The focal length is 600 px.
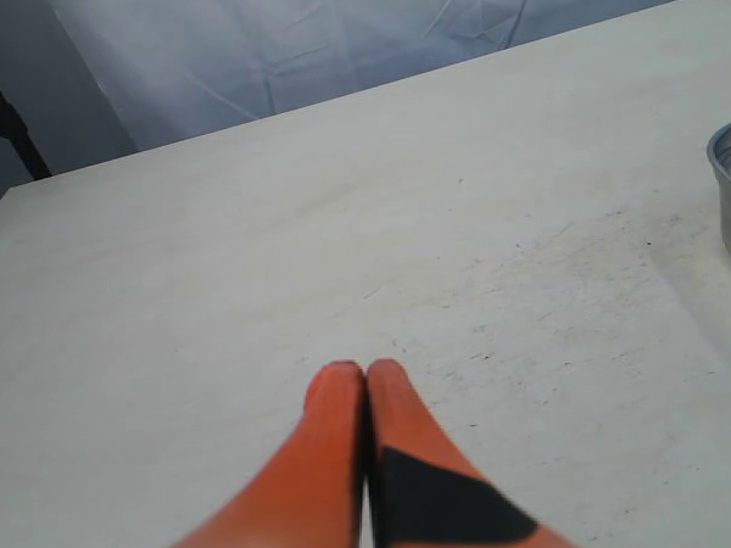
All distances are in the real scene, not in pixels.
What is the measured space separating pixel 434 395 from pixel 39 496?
222mm

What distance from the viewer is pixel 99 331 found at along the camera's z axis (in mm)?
433

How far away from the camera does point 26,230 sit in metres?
0.594

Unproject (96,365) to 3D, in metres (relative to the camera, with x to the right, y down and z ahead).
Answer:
(-0.180, 0.061, 0.406)

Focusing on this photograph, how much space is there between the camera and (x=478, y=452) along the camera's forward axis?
0.941 ft

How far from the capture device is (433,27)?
67.9 centimetres

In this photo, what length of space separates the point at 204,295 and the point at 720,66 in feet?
1.509

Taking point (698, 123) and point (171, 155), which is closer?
point (698, 123)

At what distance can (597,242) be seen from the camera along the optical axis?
374 millimetres

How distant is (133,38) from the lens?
660 mm

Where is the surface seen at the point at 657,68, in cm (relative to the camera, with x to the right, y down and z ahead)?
(25.5, -18.0, 52.7)

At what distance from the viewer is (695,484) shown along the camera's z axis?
9.94 inches

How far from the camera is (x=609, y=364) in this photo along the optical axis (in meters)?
0.306

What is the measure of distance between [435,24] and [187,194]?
34.3cm

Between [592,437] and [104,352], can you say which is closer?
[592,437]

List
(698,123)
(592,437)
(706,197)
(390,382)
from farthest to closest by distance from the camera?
1. (698,123)
2. (706,197)
3. (592,437)
4. (390,382)

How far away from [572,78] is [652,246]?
0.833 feet

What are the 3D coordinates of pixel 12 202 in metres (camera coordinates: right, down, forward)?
(-0.387, -0.078, 0.657)

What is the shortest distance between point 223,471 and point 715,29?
569mm

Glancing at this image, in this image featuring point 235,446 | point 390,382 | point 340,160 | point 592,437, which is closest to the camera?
point 390,382

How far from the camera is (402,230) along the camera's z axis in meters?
0.436

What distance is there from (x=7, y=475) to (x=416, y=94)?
476mm

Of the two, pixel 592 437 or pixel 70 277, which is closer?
pixel 592 437
